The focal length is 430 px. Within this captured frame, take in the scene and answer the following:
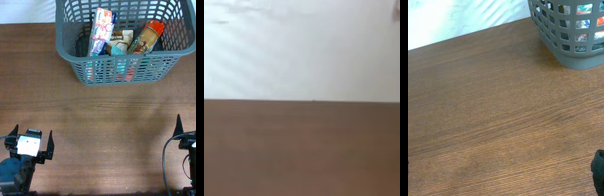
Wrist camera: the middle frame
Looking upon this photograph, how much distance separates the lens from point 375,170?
1.642ft

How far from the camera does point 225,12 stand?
57.6 centimetres

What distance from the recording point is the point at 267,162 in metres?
0.477

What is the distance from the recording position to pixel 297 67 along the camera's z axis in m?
0.637

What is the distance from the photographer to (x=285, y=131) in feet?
1.831

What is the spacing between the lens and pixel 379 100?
699 millimetres

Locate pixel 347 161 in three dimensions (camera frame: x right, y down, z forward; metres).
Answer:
(0.051, 0.075, 0.509)

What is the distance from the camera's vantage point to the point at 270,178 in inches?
17.67

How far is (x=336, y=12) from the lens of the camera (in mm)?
620

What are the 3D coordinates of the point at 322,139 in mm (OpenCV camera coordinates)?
(24, 53, 554)

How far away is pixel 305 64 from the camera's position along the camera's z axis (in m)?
0.639

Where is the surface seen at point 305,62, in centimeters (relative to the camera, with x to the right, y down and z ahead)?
(0.2, -5.1, 63.8)
